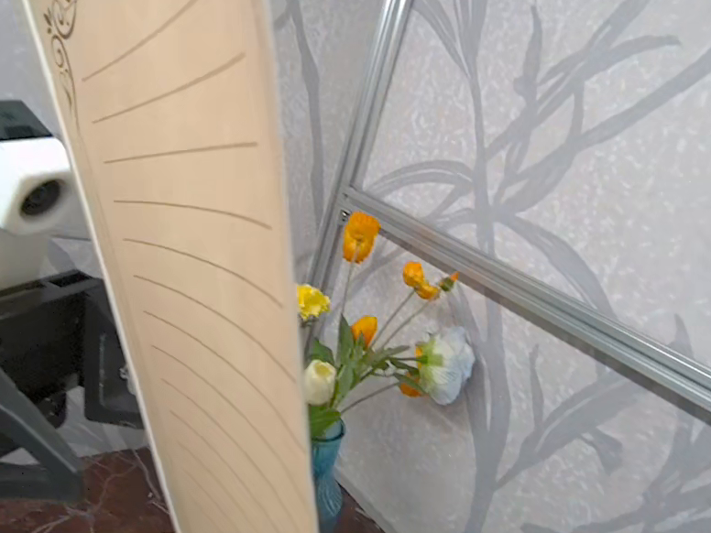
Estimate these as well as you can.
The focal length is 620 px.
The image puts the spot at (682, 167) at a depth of 66.2 cm.
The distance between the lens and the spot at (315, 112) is 92.9 cm.
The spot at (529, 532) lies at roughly 76.4 cm from the camera.
